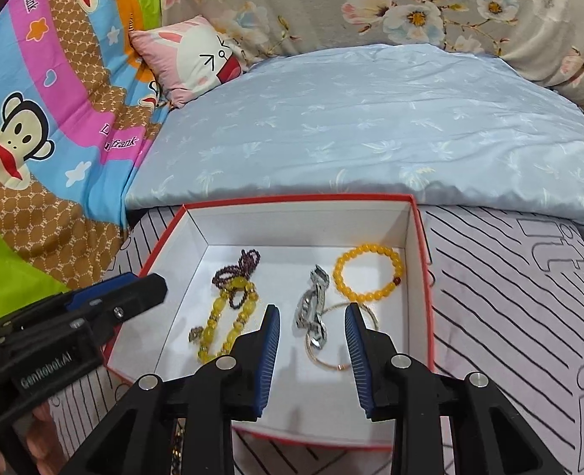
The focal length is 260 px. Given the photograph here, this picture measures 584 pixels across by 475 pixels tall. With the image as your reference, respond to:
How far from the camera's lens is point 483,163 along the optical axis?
25.4 cm

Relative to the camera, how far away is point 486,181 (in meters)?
0.236

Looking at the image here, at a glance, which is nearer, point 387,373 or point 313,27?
point 387,373

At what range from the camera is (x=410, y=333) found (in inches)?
6.92

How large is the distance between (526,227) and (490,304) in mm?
128

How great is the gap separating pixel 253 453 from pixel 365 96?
1.843 feet

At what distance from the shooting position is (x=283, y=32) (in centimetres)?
76.7

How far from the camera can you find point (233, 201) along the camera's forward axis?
0.249m

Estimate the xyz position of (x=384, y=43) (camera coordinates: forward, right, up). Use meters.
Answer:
(0.723, 0.320, 0.719)

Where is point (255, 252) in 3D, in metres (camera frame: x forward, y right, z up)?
(0.273, -0.038, -0.016)

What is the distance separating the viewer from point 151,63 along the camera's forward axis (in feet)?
2.053

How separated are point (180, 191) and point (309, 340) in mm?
271

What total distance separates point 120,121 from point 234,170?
18.23 inches

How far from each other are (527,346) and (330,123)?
0.390m

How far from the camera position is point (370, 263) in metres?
0.238

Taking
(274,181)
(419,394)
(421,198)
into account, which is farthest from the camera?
(274,181)

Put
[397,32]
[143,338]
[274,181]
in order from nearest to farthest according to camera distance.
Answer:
[143,338] → [274,181] → [397,32]

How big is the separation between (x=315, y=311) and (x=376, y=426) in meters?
0.104

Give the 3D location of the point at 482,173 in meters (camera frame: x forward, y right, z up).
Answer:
(0.244, 0.223, 0.079)

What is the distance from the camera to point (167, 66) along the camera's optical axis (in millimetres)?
637

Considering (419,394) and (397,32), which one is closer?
(419,394)

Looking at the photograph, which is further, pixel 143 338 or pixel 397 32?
pixel 397 32

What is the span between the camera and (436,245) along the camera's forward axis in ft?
0.759
